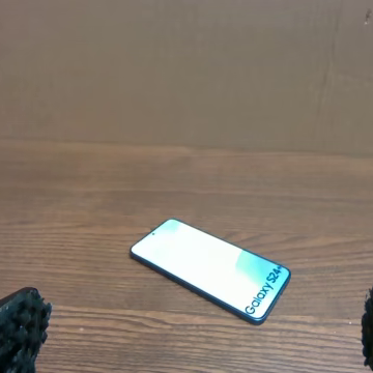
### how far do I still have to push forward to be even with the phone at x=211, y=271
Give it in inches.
7.6 inches.

